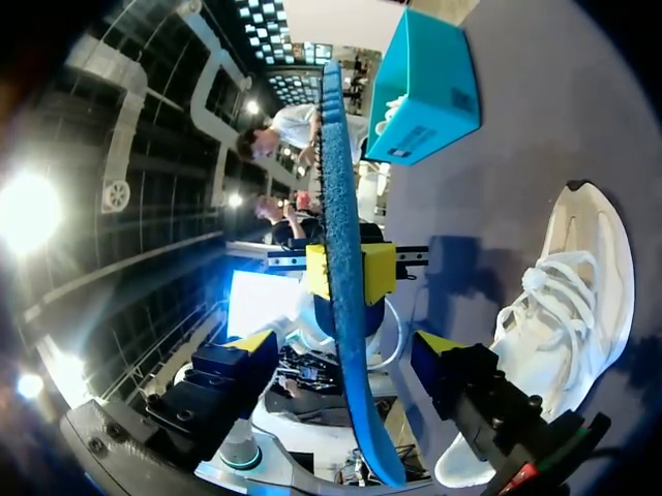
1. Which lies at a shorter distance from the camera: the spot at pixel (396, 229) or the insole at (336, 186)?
The insole at (336, 186) is closer to the camera.
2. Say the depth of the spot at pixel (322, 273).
10.2 cm from the camera.
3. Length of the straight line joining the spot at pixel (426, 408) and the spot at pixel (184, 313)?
Looks like 630.2 cm.
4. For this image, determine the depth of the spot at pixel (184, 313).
The depth is 454.8 cm.
